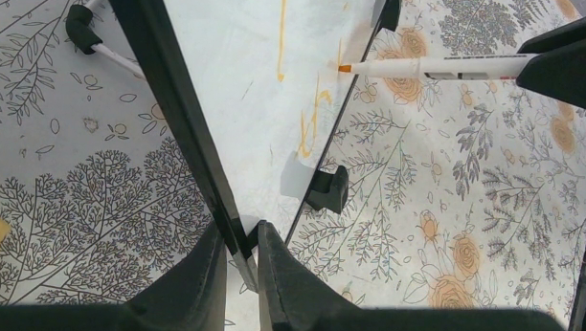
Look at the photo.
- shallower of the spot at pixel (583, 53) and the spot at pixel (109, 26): the spot at pixel (583, 53)
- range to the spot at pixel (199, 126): 7.8 cm
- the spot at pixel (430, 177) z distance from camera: 31.0 cm
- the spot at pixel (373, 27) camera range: 25.9 cm
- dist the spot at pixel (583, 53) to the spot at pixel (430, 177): 15.5 cm
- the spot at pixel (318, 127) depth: 19.1 cm
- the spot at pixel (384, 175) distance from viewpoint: 28.4 cm
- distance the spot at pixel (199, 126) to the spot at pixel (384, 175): 22.1 cm
